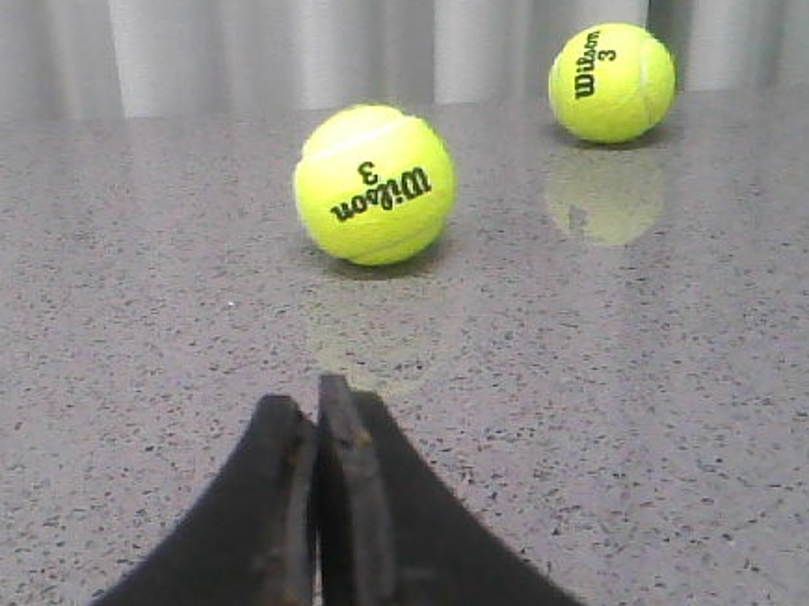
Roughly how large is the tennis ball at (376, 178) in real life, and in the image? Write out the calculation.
Real span ≈ 6.5 cm
Endpoints: (344, 260), (402, 113)
Apparent span = √((402 − 344)² + (260 − 113)²) = 158 px
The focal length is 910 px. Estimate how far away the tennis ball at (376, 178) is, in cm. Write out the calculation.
Depth = focal length × real span / apparent span = 910 × 6.5 / 158 = 37.4 cm
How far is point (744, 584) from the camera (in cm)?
21.4
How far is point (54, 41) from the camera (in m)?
0.652
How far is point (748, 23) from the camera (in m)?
0.624
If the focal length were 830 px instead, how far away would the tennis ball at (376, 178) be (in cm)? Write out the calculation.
Depth = focal length × real span / apparent span = 830 × 6.5 / 158 = 34.1 cm
